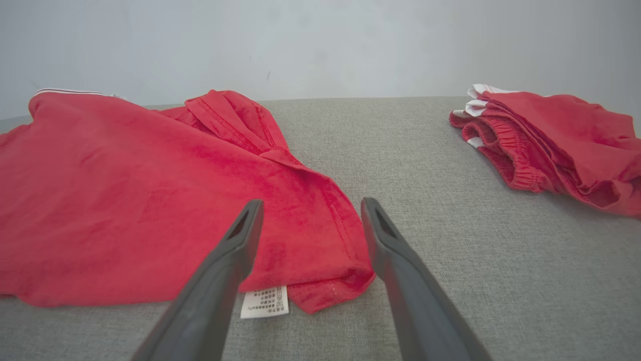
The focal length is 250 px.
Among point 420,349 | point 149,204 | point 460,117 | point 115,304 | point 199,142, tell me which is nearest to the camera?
point 420,349

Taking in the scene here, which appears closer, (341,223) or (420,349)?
(420,349)

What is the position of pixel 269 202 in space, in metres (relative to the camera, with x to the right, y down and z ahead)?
(-0.039, 0.002, 0.191)

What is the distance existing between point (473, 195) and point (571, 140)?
10.2cm

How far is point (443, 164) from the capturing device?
0.234 m

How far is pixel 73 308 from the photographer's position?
141 millimetres

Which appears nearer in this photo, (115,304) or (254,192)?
(115,304)

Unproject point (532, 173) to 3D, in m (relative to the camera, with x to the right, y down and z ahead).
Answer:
(0.169, -0.020, 0.186)

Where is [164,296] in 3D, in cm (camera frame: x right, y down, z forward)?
(-9.2, 5.8, 14.4)

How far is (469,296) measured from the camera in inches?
5.53

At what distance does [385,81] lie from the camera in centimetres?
56.4

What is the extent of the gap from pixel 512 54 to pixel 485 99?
0.436m

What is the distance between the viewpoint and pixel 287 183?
0.199 metres

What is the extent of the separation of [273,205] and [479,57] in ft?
2.000

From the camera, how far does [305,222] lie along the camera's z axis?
18.0cm

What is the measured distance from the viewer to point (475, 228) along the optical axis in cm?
17.6

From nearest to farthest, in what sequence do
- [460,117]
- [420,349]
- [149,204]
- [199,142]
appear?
[420,349] < [149,204] < [199,142] < [460,117]

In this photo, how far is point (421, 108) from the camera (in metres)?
0.352

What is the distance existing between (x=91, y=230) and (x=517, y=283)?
287mm

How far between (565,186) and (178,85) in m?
0.707

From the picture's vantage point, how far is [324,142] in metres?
0.270

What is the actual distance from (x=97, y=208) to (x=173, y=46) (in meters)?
0.505

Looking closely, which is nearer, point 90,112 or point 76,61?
point 90,112
